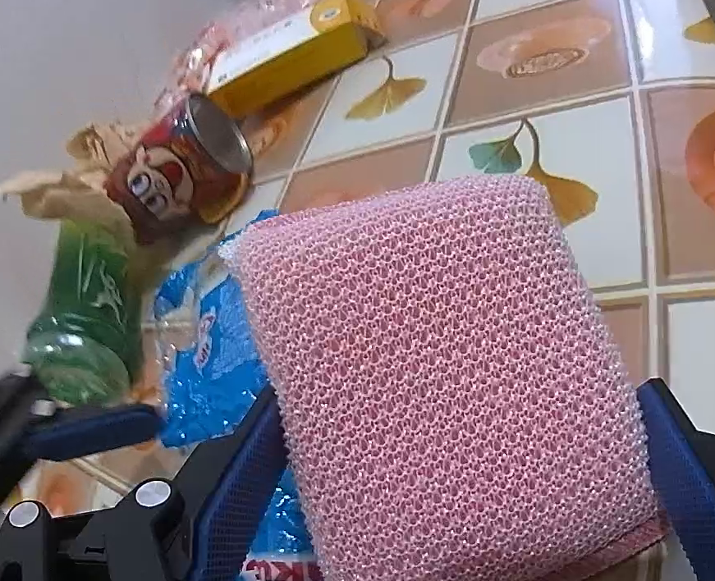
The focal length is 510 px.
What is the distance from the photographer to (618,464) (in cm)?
9.0

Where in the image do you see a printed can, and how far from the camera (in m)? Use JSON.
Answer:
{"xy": [182, 167], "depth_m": 0.286}

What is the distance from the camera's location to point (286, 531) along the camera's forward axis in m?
0.133

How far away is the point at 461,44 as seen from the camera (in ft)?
0.888

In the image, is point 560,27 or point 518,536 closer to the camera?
point 518,536

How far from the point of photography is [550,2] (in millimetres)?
247

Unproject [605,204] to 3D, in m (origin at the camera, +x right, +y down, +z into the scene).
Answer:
(0.087, -0.030, 0.162)

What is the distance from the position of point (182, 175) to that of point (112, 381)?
0.418 ft

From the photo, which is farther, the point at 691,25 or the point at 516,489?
the point at 691,25

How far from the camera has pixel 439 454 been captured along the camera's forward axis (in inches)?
3.78

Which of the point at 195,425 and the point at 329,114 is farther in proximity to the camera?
the point at 329,114

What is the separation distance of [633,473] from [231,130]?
0.310 meters

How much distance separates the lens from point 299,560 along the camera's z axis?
0.128 metres

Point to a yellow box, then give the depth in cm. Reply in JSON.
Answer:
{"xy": [293, 52], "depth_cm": 32.1}

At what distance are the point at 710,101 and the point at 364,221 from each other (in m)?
0.154

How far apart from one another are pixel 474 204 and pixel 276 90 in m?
0.272

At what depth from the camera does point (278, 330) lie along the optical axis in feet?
0.353

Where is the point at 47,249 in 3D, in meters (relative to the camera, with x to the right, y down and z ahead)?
(-0.361, -0.039, 0.498)

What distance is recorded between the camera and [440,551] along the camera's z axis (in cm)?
9.1

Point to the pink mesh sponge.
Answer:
[441, 395]

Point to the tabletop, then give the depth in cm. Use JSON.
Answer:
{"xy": [547, 48], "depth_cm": 22.5}
